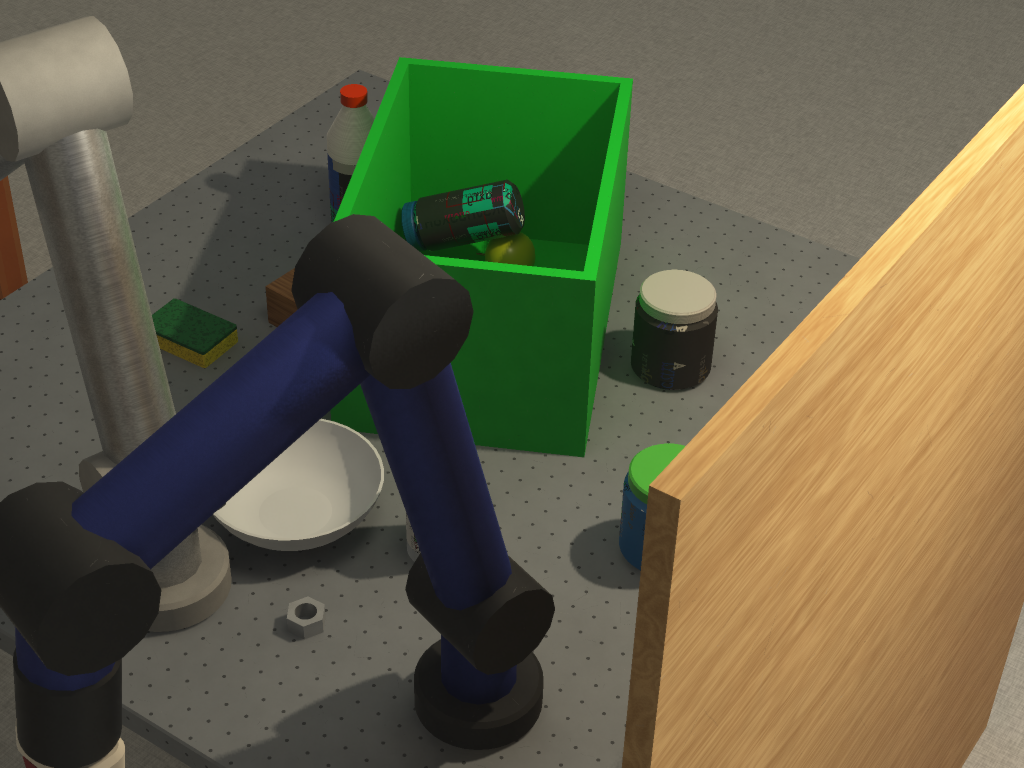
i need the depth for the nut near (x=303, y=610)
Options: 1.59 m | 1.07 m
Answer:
1.59 m
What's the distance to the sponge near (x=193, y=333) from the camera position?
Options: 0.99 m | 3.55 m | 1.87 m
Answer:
1.87 m
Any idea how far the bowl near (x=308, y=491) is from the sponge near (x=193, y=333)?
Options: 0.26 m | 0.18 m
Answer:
0.26 m
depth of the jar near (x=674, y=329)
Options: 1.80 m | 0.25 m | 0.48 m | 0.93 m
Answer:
1.80 m
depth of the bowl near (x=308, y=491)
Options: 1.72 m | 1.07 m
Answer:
1.72 m
